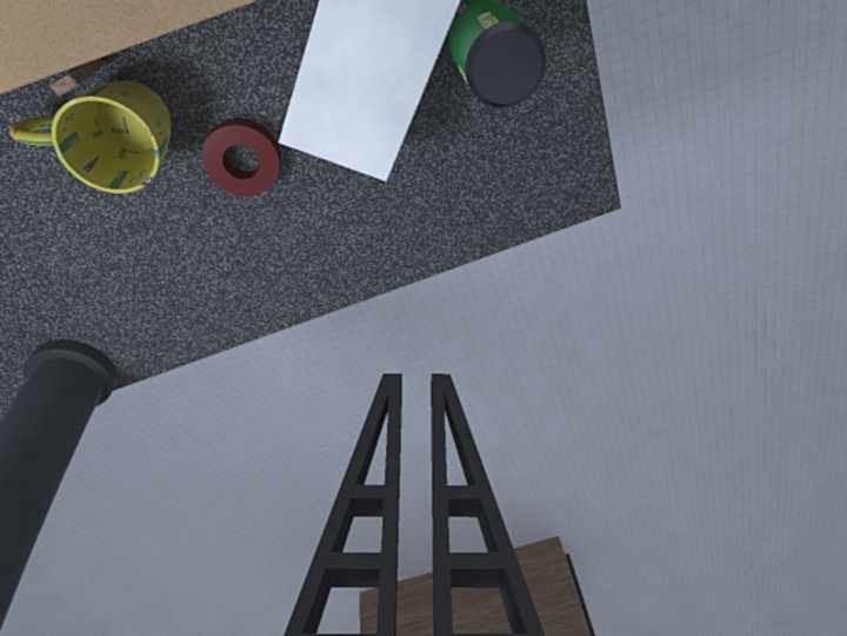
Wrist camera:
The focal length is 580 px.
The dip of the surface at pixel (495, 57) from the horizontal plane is 0°.
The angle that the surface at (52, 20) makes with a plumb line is 90°.
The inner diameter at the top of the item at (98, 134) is 2.7 inches.
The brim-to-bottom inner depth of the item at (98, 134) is 2.6 inches.
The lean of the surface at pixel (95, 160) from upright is 5°.
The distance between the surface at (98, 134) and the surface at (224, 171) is 4.1 inches.
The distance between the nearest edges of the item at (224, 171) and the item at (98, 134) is 1.1 inches.
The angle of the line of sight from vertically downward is 38°.
